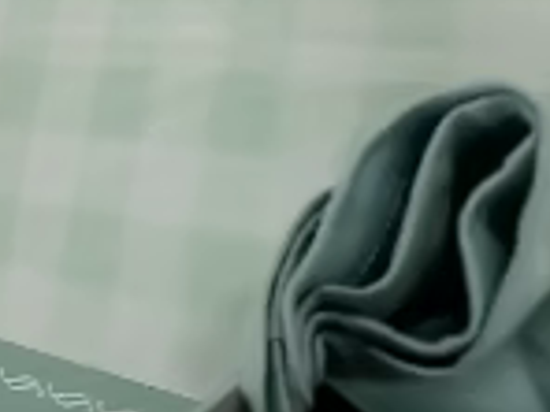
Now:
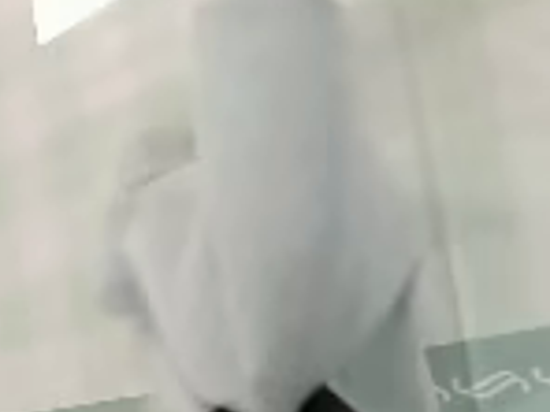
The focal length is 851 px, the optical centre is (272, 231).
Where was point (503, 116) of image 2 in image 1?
out of view
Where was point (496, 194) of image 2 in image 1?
out of view
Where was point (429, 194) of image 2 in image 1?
out of view
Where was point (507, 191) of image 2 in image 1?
out of view
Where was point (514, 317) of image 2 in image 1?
out of view
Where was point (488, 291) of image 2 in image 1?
out of view
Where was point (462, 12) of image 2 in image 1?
out of view
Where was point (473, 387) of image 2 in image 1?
out of view
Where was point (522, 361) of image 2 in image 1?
out of view
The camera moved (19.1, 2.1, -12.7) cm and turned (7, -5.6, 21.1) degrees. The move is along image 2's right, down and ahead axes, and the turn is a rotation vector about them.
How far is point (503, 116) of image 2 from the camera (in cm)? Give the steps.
Same point in image 1: out of view, so can't triangulate
Depth by eye ≈ 31.0 cm
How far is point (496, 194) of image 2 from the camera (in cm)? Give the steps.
Same point in image 1: out of view, so can't triangulate
Depth by eye ≈ 31.5 cm
